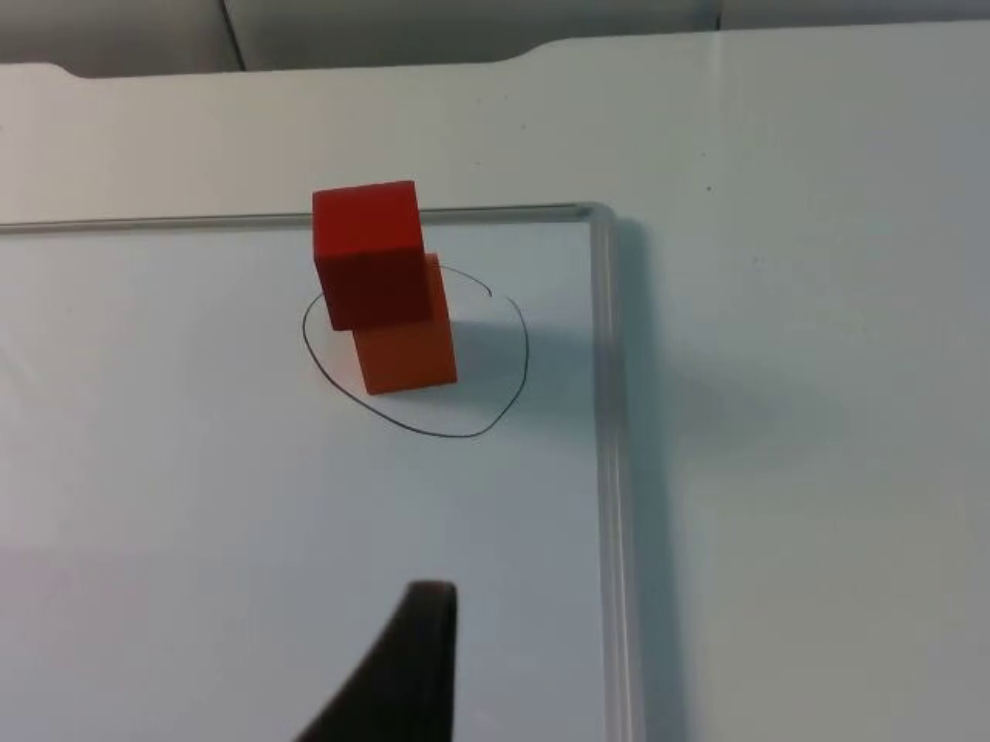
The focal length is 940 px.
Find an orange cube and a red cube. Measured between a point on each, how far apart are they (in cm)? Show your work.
Orange cube: at (407, 350), depth ≈ 47.4 cm
Red cube: at (372, 252), depth ≈ 42.4 cm
Difference across the image ≈ 4.3 cm
Depth difference = 47.4 − 42.4 = 5.0 cm
Total distance = √(difference across the image² + depth difference²) = √(4.3² + 5.0²) = 6.6 cm
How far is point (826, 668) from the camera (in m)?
0.385
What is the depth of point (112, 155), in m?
0.687
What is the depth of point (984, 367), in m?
0.482
